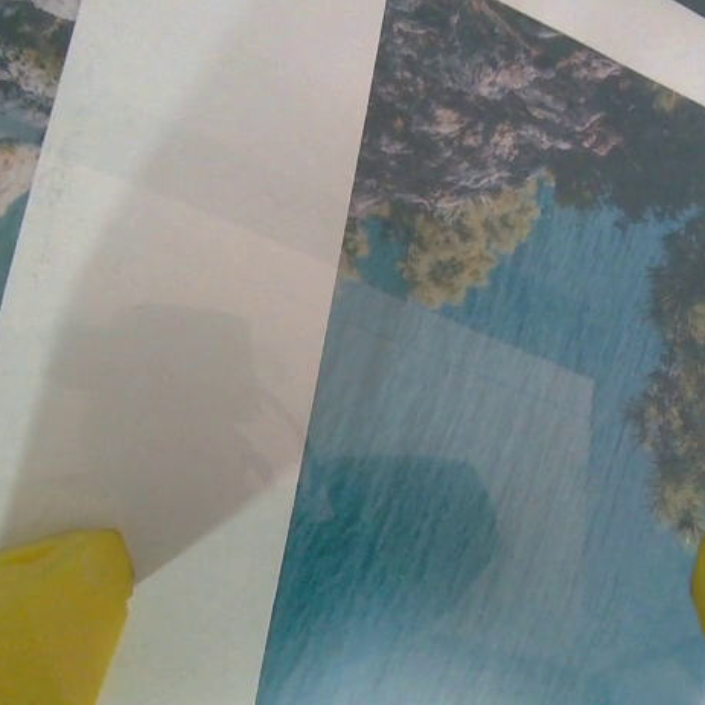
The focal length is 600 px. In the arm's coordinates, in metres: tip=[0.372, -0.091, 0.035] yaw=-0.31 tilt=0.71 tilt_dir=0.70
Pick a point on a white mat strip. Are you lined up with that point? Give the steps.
White mat strip: pixel (195, 279)
Going straight down, the gripper lands at: (370, 545)
Offset right in the image ≈ -0.031 m
Offset up in the image ≈ 0.046 m
Image right, in the arm's axes = (cos(yaw), sin(yaw)) = (cos(-0.31), sin(-0.31)) = (0.952, -0.305)
Image up, in the arm's axes = (-sin(yaw), cos(yaw)) = (0.305, 0.952)
Move = offset right × image right + offset up × image up = -0.031 × (0.952, -0.305) + 0.046 × (0.305, 0.952) = (-0.015, 0.053) m
New position = tip + move = (0.372, -0.091) + (-0.015, 0.053) = (0.357, -0.038) m
Distance to move = √((-0.015)² + 0.053²) = 0.055 m
Lined up (within 0.02 m)? 0.055 ≥ 0.02, so no
